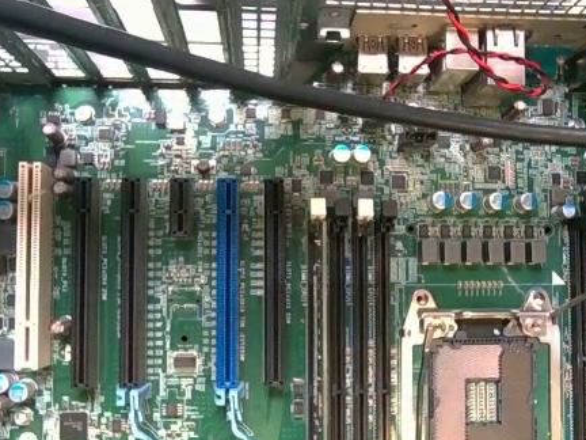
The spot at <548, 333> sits 24.4 cm from the camera.
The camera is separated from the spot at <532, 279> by 24.8 cm.
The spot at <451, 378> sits 23.9 cm from the camera.
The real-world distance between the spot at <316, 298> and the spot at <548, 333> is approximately 11.1 cm.
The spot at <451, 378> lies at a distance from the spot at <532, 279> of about 6.1 cm.
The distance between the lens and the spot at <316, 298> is 23.9 cm.
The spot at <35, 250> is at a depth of 22.2 cm.
